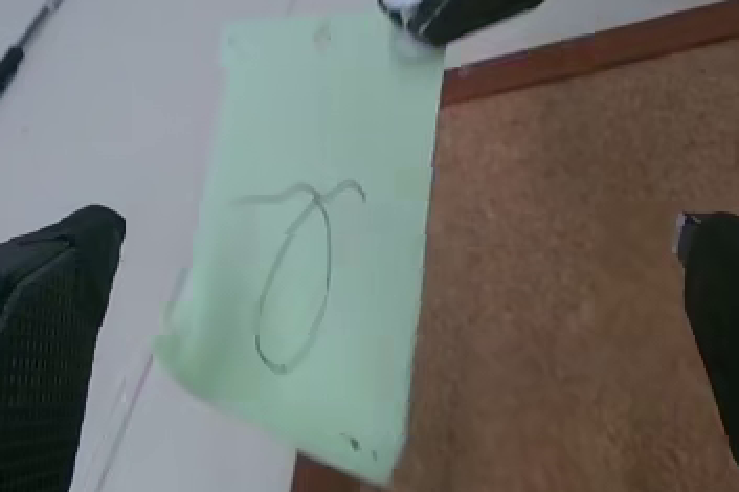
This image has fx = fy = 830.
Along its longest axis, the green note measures 7 centimeters.
